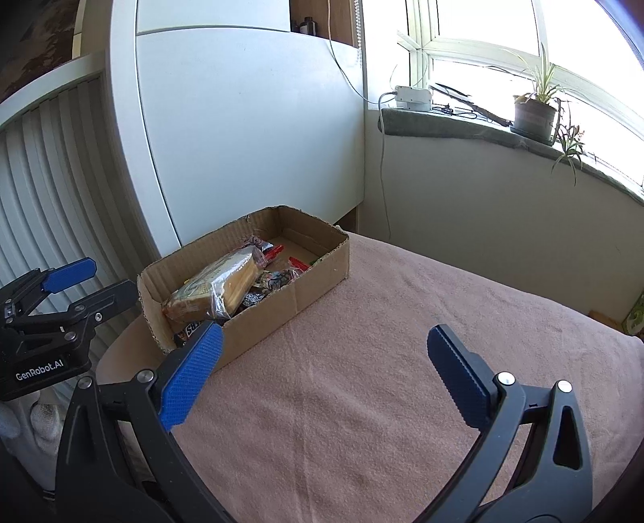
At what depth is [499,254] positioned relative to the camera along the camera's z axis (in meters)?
0.602

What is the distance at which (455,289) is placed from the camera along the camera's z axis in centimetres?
30.6

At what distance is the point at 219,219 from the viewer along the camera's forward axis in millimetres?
394

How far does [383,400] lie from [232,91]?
464 millimetres

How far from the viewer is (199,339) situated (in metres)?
0.085

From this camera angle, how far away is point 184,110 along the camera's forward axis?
10.56 inches

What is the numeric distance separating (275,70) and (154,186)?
30.2 cm

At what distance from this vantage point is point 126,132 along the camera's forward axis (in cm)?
20.4

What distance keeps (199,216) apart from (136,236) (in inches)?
6.10

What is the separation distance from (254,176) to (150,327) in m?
0.318

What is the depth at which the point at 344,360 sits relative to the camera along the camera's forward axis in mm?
240

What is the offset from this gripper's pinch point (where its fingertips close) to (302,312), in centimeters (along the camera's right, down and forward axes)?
(-2.6, 3.5, 16.6)

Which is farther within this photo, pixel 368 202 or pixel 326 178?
pixel 368 202

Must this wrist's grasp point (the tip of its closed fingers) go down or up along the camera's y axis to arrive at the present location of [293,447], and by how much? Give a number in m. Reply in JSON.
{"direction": "down", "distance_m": 0.129}

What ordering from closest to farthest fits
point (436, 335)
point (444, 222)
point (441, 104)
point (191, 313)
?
point (436, 335) → point (191, 313) → point (444, 222) → point (441, 104)

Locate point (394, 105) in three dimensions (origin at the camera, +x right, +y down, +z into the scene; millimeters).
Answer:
(223, -465, 650)

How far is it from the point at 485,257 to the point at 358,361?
2.013 ft

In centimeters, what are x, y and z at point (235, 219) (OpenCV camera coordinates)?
(-15.6, -6.3, 42.2)

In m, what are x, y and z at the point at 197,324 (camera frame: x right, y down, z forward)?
(-0.144, 0.081, 0.250)

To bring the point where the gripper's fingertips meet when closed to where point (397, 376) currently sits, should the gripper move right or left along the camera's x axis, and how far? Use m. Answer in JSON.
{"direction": "right", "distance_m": 0.073}

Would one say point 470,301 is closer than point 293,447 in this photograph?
No

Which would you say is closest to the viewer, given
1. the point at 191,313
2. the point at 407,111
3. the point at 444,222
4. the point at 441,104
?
the point at 191,313

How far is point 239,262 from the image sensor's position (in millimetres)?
274

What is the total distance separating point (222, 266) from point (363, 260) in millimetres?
205

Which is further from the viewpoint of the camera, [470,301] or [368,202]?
[368,202]

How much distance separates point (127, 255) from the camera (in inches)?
14.36

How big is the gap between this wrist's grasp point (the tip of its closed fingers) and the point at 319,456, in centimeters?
13.5
